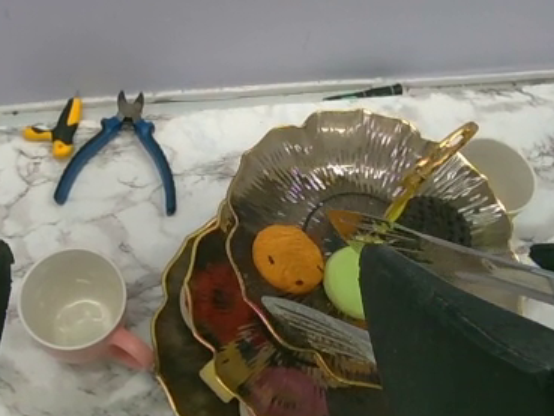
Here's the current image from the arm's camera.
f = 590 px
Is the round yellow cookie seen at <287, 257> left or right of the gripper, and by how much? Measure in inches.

right by 1.9 in

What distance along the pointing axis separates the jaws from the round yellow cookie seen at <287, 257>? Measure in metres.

around 0.094 m

